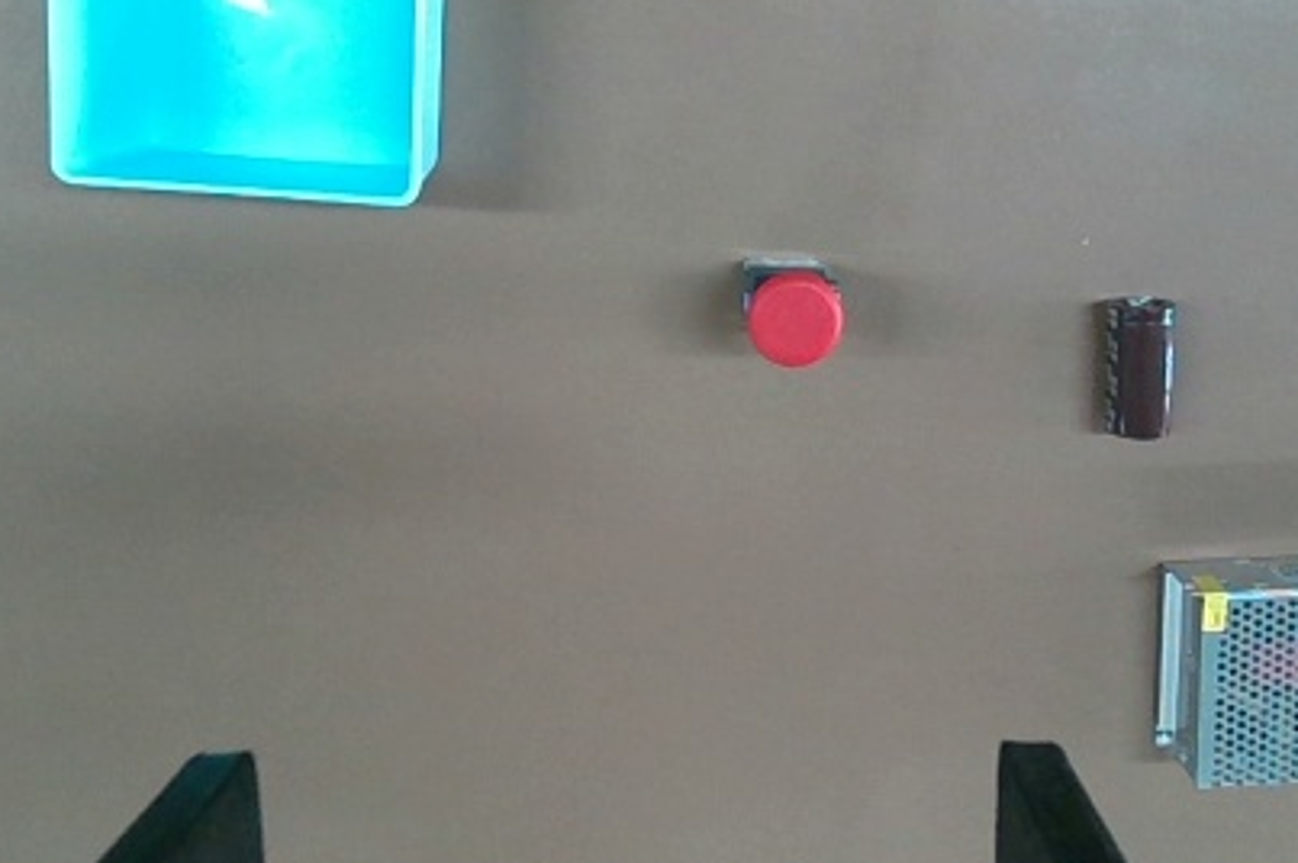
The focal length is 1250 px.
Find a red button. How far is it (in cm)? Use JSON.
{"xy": [790, 313], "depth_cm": 49.9}
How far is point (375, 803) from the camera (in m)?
0.614
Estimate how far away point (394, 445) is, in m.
0.581
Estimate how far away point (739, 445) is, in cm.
58.6
